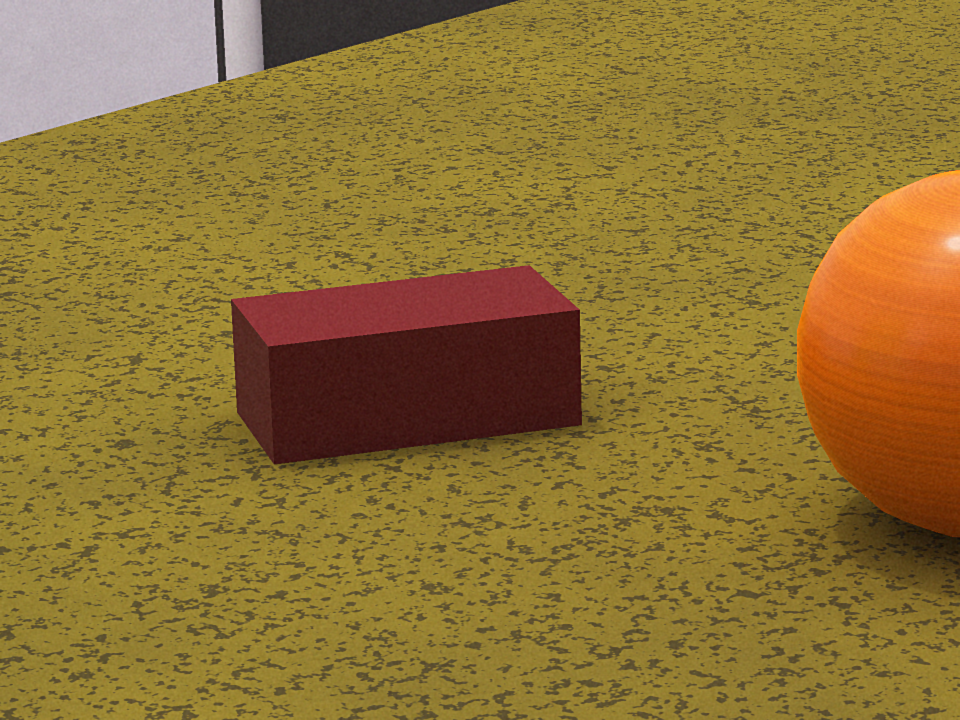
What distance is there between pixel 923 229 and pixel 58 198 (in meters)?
0.321

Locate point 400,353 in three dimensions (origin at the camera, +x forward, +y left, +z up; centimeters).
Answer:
(62.5, 1.6, 0.1)

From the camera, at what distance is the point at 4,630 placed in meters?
0.550

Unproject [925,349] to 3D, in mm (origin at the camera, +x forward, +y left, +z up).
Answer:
(545, -76, 2)

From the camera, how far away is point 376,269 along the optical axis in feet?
2.455

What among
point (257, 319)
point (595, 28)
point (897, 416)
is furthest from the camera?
point (595, 28)

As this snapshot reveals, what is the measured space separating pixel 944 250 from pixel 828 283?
0.082 feet

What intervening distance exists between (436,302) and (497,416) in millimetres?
26

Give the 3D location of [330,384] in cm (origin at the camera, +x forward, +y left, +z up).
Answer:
(62.3, 2.9, -0.5)

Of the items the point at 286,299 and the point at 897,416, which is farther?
the point at 286,299

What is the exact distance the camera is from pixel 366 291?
649 mm

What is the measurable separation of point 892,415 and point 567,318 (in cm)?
10.1

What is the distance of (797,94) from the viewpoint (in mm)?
900

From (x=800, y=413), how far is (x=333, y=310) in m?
0.097

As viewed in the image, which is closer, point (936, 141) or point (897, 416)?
point (897, 416)

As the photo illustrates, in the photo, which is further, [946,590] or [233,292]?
[233,292]

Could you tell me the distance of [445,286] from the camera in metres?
0.651

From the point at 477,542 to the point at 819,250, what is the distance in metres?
0.198

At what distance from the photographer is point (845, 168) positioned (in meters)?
0.823

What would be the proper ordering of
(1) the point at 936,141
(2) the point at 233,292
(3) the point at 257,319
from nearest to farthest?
1. (3) the point at 257,319
2. (2) the point at 233,292
3. (1) the point at 936,141

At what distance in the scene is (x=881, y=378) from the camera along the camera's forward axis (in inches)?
21.63

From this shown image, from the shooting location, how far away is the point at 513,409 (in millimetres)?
636

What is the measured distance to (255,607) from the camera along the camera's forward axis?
1.826 ft
